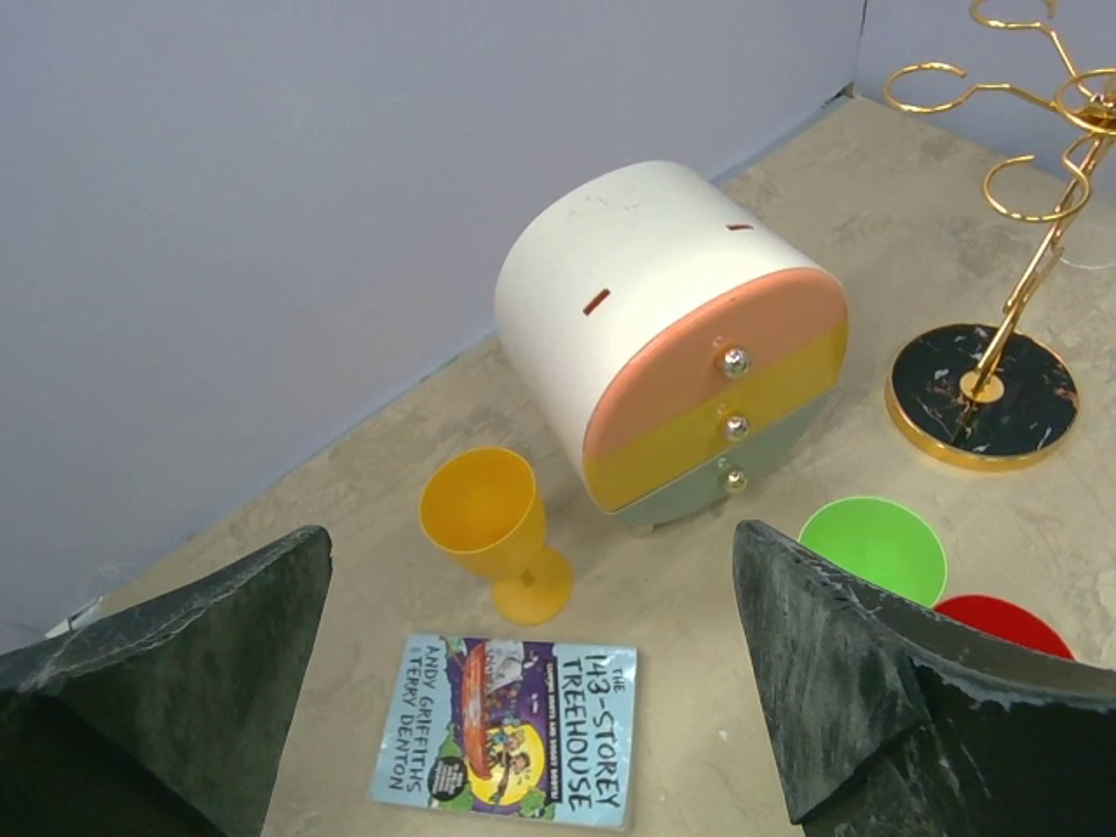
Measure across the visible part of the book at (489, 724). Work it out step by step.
Physical size ~ 19.7 cm
Edges: (389, 715), (632, 739)
Apparent size = sqrt((632 - 389)**2 + (739 - 715)**2) = 244 px
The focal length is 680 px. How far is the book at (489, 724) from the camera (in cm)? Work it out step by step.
Depth = focal length * physical size / apparent size = 680 * 19.7 / 244 = 54.9 cm
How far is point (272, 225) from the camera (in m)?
0.585
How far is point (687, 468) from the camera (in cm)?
52.9
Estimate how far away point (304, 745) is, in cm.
56.6
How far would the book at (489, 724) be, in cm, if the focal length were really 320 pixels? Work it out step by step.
Depth = focal length * physical size / apparent size = 320 * 19.7 / 244 = 25.8 cm
